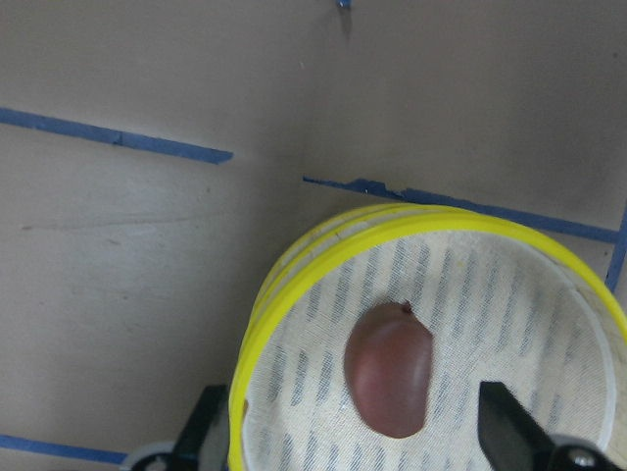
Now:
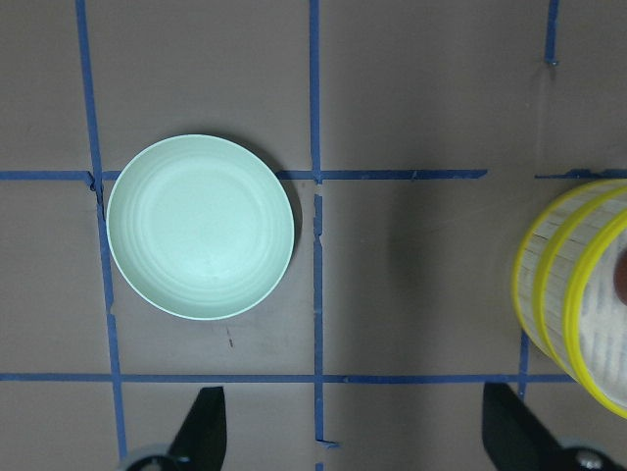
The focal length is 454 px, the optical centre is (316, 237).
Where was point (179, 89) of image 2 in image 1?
out of view
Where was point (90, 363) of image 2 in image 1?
out of view
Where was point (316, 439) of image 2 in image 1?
out of view
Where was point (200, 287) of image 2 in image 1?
out of view
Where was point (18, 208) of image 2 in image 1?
out of view
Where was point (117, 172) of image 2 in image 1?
out of view
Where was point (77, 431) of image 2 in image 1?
out of view
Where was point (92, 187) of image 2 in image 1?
out of view
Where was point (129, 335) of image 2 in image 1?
out of view
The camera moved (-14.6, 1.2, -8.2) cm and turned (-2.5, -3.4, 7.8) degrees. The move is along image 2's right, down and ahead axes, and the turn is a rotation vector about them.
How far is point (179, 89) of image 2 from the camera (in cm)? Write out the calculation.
Match in image 1: out of view, so can't triangulate
Estimated depth ≈ 48.6 cm
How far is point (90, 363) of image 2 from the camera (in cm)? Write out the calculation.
Match in image 1: out of view, so can't triangulate
Estimated depth ≈ 54.3 cm
